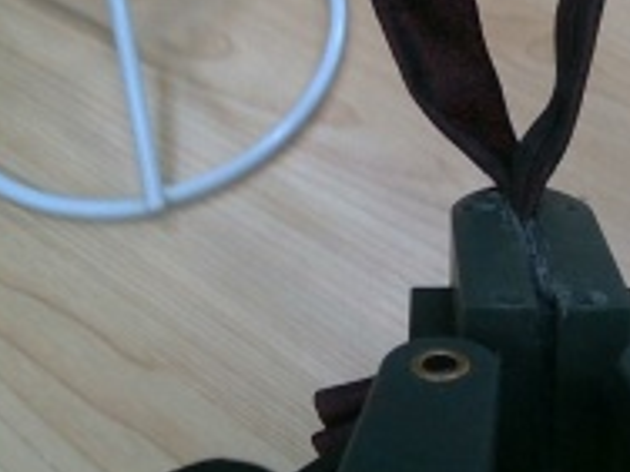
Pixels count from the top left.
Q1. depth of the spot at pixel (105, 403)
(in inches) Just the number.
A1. 8.4

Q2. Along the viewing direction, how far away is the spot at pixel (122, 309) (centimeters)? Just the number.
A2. 22.2

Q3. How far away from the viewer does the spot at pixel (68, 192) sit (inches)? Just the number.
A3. 9.4

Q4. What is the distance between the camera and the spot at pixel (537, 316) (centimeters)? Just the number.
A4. 8.0

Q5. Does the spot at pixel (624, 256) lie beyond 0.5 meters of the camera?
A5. nope

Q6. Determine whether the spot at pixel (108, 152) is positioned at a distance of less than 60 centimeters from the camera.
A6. yep

